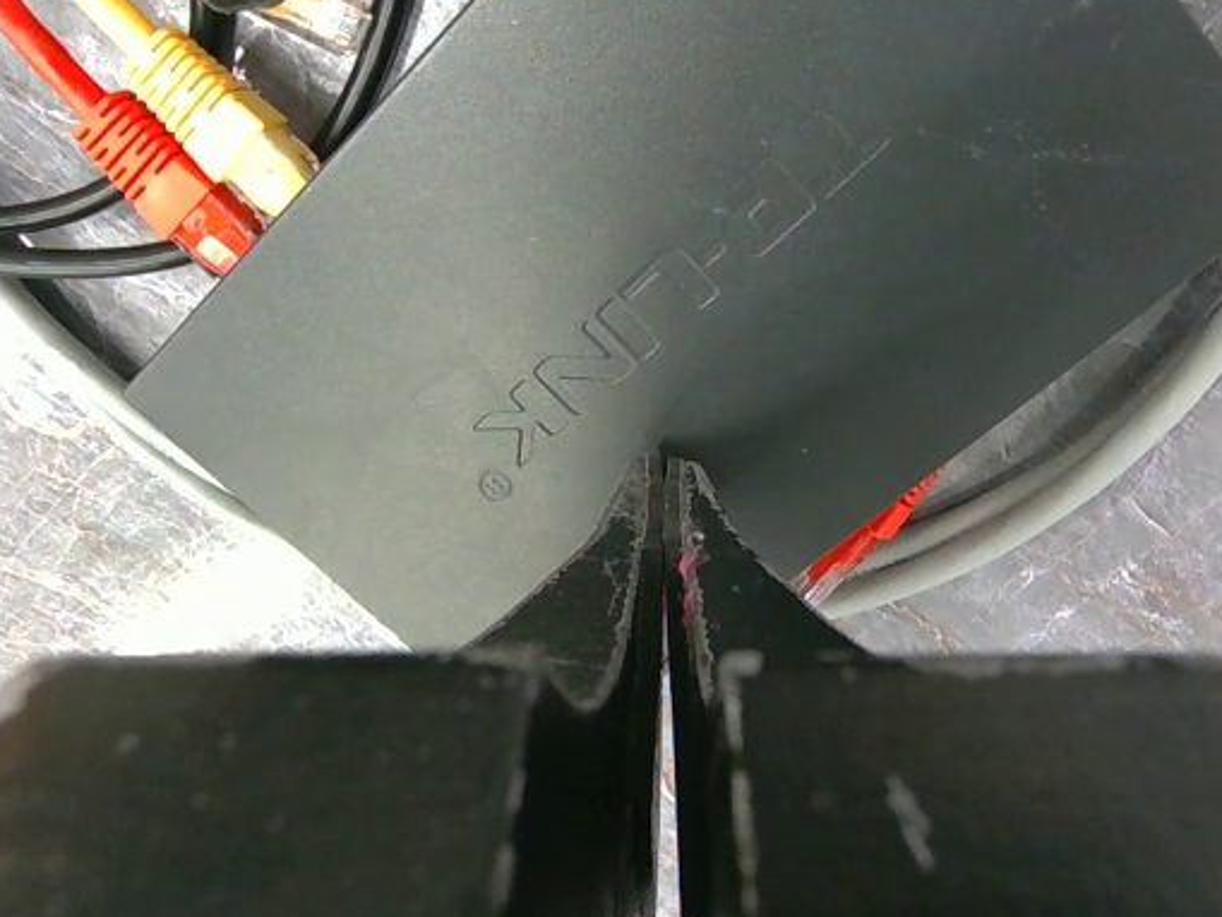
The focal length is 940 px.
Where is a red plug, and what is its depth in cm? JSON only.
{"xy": [190, 210], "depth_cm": 15.1}
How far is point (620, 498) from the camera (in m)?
0.129
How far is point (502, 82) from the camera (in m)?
0.134
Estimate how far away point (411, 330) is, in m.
0.148
